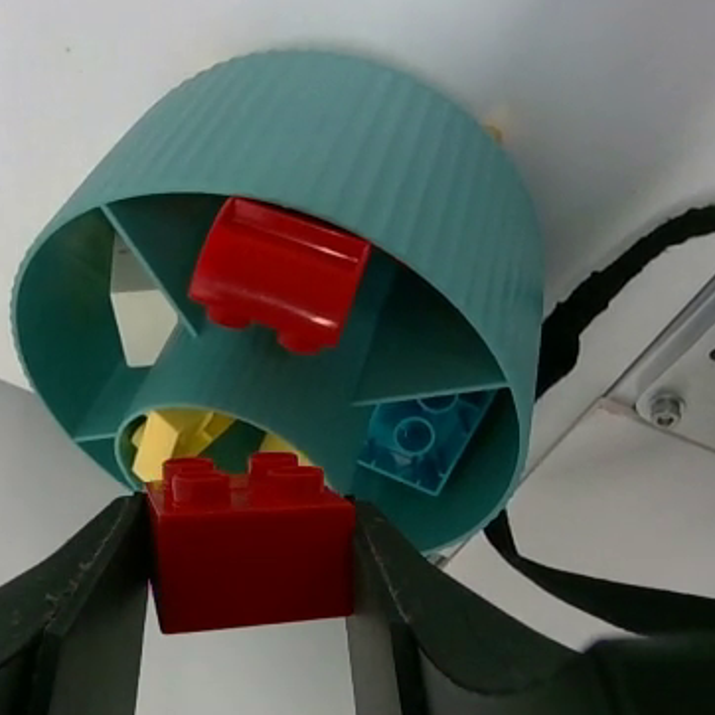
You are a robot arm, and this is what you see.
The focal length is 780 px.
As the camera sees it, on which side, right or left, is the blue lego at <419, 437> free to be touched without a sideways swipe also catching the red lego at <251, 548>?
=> right
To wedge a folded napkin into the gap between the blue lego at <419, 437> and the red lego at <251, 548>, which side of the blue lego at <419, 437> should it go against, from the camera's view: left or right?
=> left
